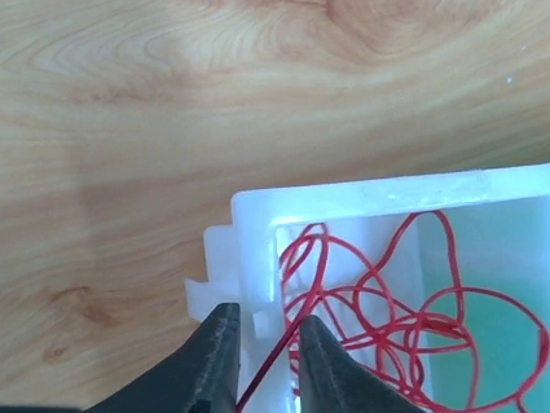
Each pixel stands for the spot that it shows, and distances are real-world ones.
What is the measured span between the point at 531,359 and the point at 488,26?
163 mm

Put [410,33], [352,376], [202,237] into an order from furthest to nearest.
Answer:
[410,33]
[202,237]
[352,376]

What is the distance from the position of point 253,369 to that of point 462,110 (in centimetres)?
18.0

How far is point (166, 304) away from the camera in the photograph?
213 mm

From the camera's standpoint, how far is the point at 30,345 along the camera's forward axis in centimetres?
19.5

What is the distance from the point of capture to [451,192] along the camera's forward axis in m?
0.167

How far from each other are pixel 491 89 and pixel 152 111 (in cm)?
16.5

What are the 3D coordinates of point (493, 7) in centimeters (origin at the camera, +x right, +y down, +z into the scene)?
(10.6, -9.6, 28.0)

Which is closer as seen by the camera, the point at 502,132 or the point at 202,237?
the point at 202,237

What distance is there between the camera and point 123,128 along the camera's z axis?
0.211 meters

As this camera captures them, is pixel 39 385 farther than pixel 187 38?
No

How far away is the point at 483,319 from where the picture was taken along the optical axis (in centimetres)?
21.5

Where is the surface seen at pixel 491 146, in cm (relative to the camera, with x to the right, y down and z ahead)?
(10.5, -2.8, 27.5)

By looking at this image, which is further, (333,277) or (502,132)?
(502,132)

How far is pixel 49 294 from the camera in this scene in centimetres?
19.8

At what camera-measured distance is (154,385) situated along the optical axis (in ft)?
0.296

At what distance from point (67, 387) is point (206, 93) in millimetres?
123

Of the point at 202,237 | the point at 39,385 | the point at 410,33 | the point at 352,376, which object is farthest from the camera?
the point at 410,33

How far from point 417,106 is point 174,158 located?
0.379 feet

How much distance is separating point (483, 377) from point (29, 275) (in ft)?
0.578

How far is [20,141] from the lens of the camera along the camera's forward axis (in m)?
0.197

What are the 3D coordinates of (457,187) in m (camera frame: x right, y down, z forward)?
(0.055, -0.005, 0.168)

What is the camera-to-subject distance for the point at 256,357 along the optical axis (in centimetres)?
14.4
